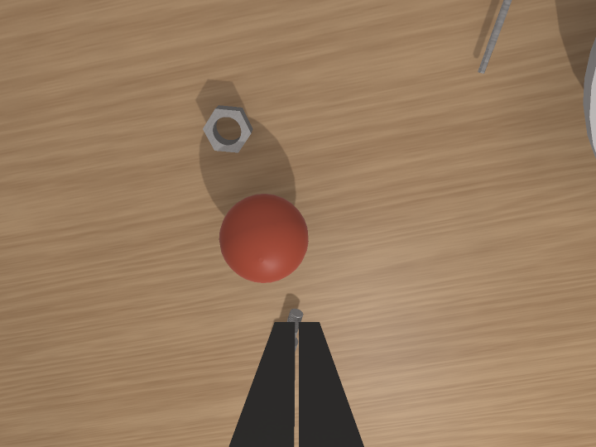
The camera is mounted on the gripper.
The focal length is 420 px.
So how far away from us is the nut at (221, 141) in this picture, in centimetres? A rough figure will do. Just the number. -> 20
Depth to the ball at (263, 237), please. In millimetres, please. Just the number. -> 181
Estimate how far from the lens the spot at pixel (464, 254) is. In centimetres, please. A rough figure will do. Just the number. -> 23
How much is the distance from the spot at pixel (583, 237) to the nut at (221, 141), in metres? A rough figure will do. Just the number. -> 0.20
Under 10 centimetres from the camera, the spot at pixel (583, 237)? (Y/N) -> N.
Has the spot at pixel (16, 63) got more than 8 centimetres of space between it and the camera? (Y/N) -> Y.
